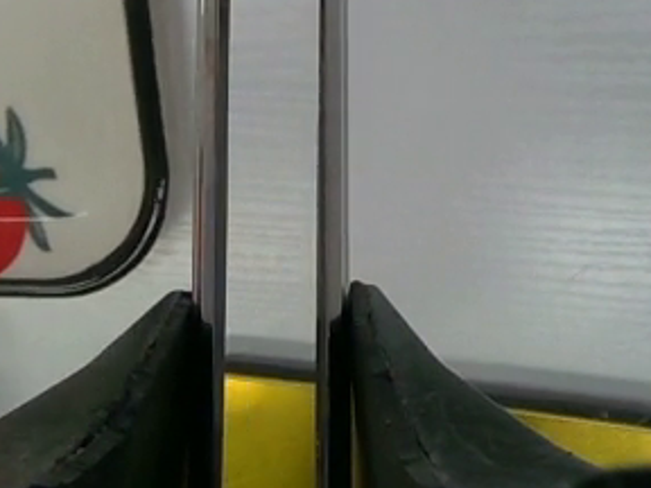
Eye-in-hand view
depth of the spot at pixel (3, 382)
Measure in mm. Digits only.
329

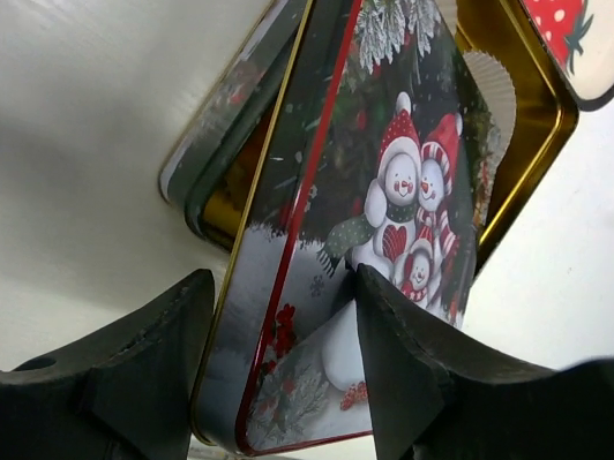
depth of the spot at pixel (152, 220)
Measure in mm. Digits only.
210

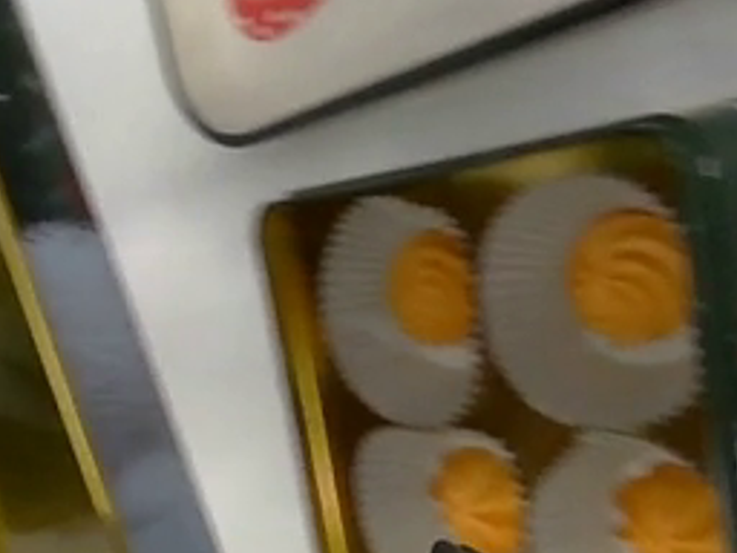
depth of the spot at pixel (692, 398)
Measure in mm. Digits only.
325

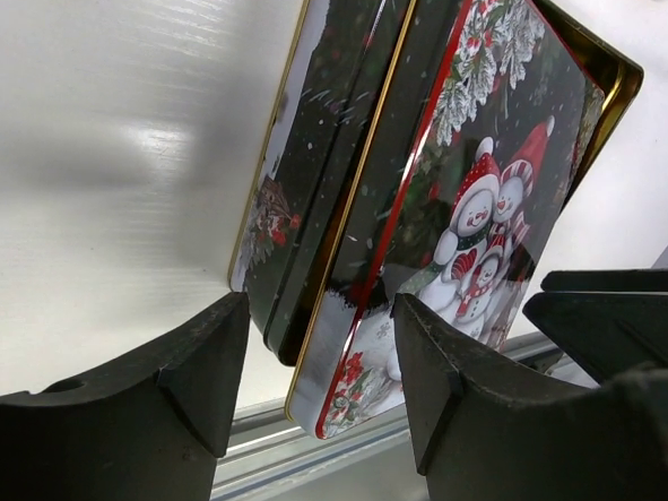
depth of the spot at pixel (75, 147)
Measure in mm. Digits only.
150

